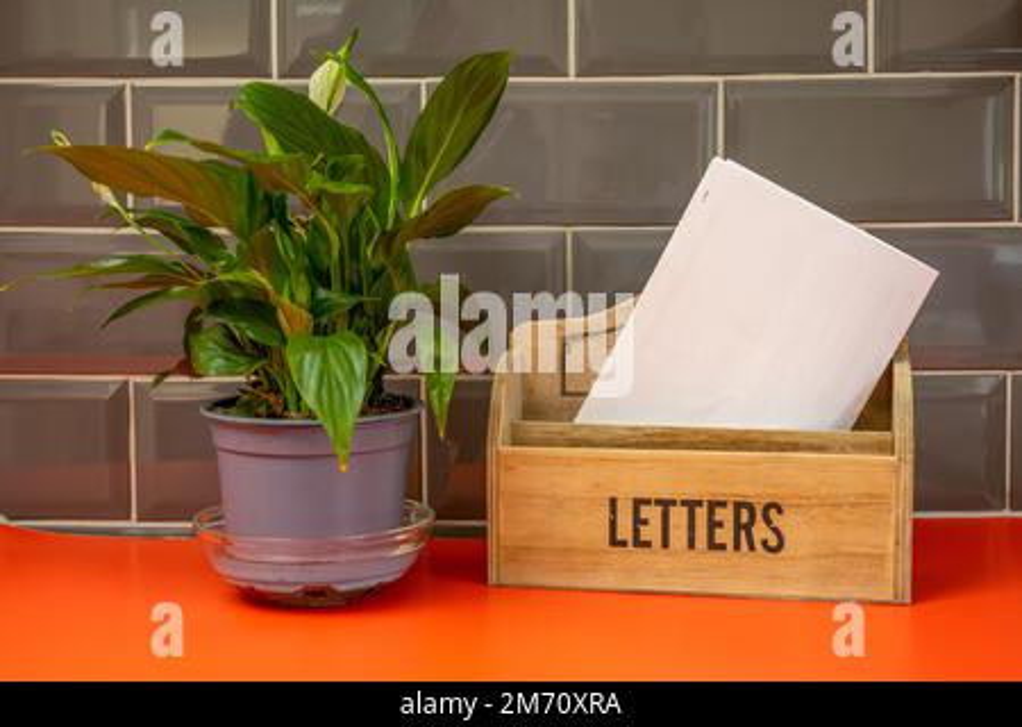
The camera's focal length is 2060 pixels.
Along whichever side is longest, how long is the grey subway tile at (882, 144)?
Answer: 0.20 m
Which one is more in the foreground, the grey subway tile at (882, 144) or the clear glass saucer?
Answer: The clear glass saucer
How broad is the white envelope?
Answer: 0.17 m
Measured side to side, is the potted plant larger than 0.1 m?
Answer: Yes
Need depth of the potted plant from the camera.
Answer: 1.23 m
